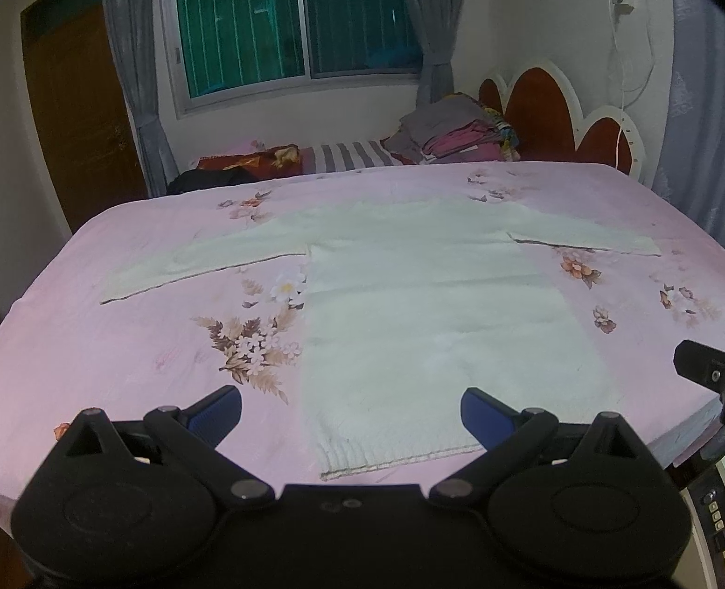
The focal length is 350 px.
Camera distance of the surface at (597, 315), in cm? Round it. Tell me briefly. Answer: The scene depth at the surface at (597, 315) is 40 cm.
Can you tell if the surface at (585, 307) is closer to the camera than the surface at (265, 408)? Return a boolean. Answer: False
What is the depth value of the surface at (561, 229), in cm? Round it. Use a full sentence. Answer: From the look of it, the surface at (561, 229) is 59 cm from the camera.
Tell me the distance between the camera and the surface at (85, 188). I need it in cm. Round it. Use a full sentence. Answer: From the lens, the surface at (85, 188) is about 172 cm away.
